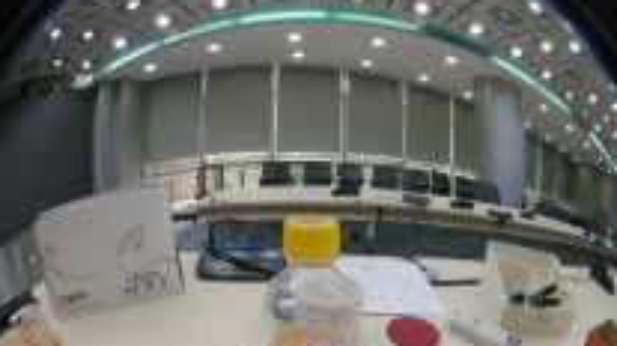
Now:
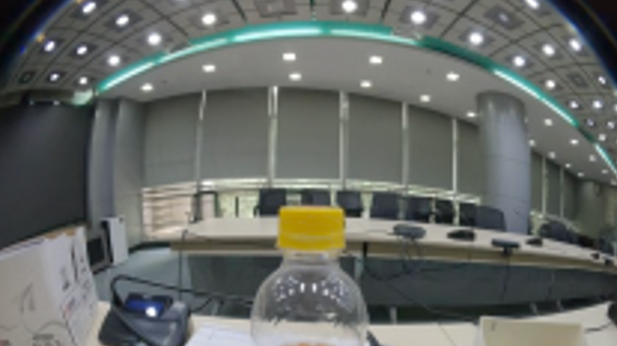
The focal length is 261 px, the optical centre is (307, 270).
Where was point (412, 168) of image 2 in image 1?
[410, 143]
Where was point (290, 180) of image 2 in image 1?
[293, 153]
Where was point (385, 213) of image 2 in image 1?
[386, 184]
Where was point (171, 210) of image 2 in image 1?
[174, 185]
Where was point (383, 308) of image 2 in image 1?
hidden
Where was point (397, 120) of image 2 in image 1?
[397, 98]
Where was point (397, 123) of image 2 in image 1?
[397, 101]
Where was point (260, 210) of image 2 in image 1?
[264, 182]
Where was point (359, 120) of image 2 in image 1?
[359, 97]
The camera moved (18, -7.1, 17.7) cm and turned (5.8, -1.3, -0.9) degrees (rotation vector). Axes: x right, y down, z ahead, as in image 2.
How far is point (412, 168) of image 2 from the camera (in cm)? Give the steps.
Match in image 1: (410, 143)
Lens distortion: too large to triangulate
Depth by eye ≈ 484.2 cm
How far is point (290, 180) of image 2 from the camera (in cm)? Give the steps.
Match in image 1: (293, 153)
Lens distortion: too large to triangulate
Depth by eye ≈ 466.3 cm
